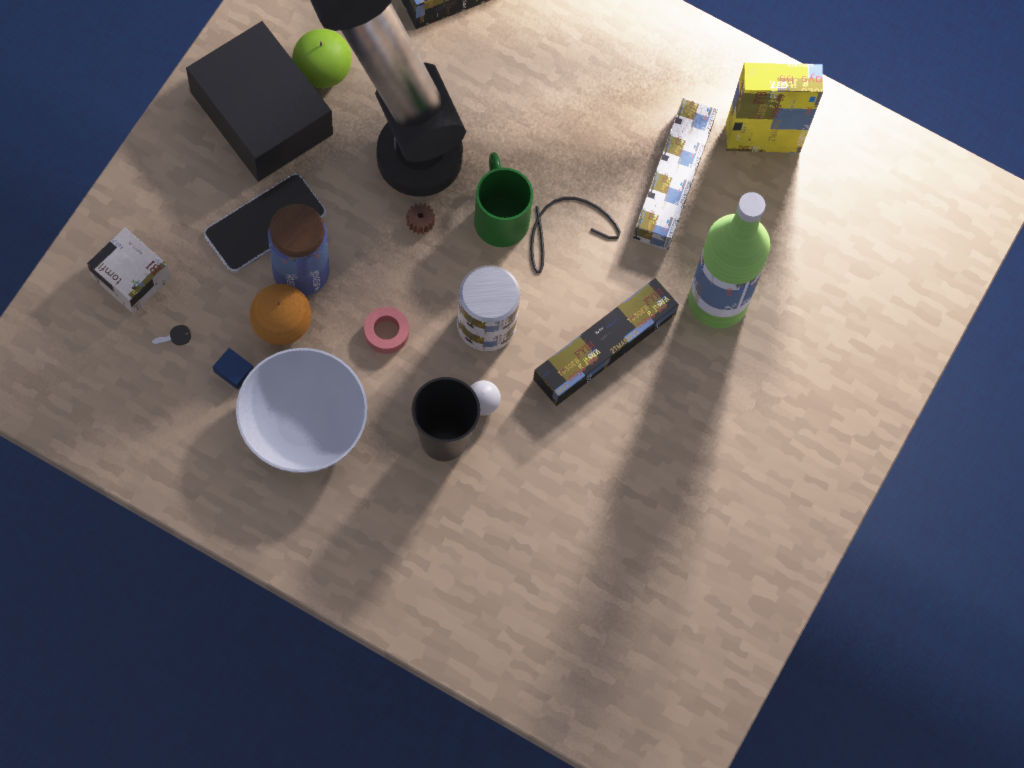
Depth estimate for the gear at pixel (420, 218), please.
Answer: 2.95 meters from the camera.
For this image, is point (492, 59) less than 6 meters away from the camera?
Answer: yep
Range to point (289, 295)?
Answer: About 2.86 meters from the camera.
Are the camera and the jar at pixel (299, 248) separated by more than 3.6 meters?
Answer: nope
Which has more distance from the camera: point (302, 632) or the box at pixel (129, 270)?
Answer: Point (302, 632), by depth.
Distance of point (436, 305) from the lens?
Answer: Estimated at 2.94 meters.
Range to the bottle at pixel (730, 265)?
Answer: It's roughly 2.76 meters from the lens.
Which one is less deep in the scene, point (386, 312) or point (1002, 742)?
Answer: Point (386, 312) is closer.
